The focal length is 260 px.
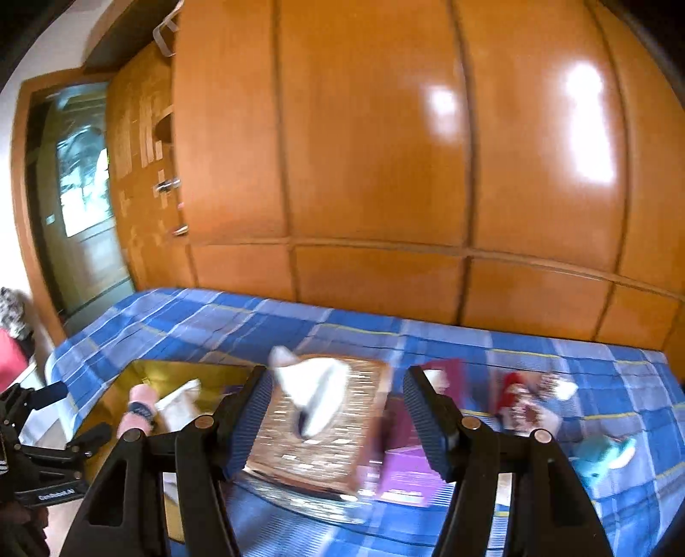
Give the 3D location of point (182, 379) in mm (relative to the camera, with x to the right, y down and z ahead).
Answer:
(-275, 143, 395)

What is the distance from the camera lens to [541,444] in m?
0.054

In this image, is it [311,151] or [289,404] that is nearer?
[289,404]

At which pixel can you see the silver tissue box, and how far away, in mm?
(317, 433), 205 mm

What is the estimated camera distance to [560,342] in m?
0.414

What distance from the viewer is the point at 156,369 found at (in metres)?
0.392

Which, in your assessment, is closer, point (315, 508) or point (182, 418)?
point (315, 508)

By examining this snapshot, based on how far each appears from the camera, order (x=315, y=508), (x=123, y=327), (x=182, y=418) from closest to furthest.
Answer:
(x=315, y=508) < (x=182, y=418) < (x=123, y=327)

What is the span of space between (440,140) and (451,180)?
7.8cm

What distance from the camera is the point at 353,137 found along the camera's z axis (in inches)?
17.15

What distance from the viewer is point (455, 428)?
70mm

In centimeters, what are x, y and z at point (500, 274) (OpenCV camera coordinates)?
(32.6, -4.9, 45.2)

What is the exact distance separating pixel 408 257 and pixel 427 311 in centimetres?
12.8

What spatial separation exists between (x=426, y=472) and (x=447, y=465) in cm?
14.8

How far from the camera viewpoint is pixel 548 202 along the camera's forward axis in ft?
1.148

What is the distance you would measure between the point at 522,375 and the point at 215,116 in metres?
0.870

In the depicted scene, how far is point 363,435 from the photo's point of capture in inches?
7.92

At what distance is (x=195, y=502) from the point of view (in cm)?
4.1

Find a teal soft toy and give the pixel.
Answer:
(600,459)
